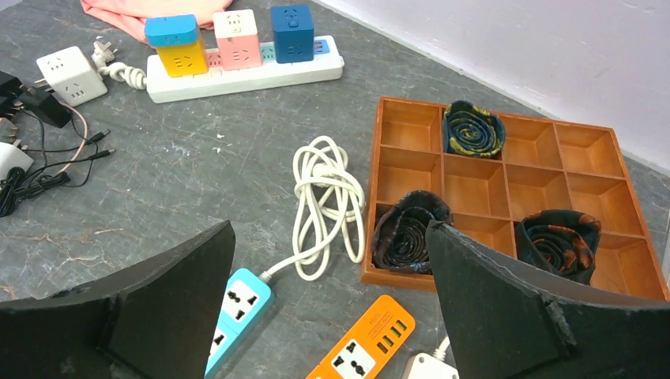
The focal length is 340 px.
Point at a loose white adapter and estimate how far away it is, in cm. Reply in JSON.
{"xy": [71, 75], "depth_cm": 47.3}
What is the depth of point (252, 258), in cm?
41.8
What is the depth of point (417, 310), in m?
0.40
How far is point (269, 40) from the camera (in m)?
0.61
